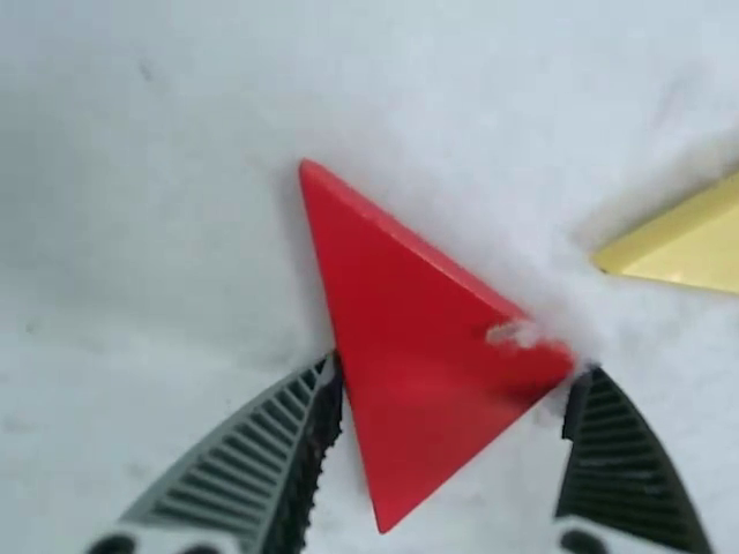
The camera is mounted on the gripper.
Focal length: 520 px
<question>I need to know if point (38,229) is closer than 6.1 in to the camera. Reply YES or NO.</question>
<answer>YES</answer>
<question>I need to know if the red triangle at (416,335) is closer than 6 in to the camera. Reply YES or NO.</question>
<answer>YES</answer>
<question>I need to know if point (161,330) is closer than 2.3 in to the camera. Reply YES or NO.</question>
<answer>NO</answer>
